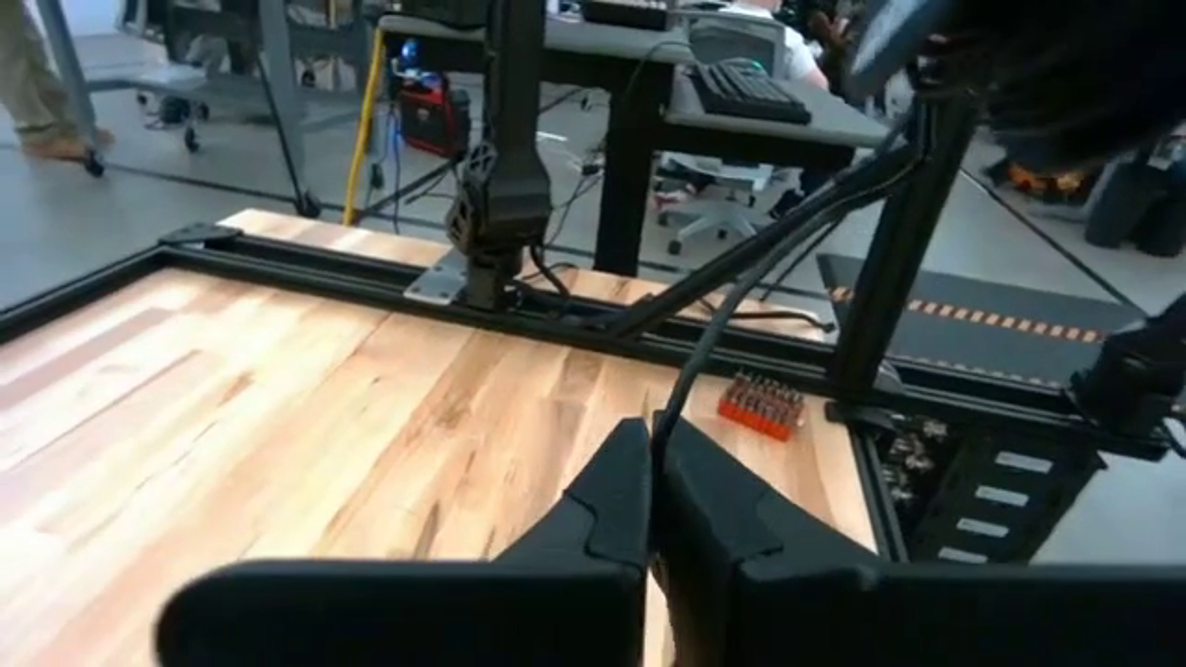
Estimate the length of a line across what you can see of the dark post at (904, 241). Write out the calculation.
True size ≈ 4.2 cm
Edges: (874, 231), (925, 249)
Size in the image = sqrt((925 - 874)^2 + (249 - 231)^2) = 54 px
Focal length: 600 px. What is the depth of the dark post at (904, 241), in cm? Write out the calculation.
Depth = focal length * true size / size in the image = 600 * 4.2 / 54 = 46.7 cm
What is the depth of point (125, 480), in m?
0.403
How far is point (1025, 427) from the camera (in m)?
0.541
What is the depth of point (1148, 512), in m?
1.638
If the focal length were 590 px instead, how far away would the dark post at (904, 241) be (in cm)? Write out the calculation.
Depth = focal length * true size / size in the image = 590 * 4.2 / 54 = 45.9 cm
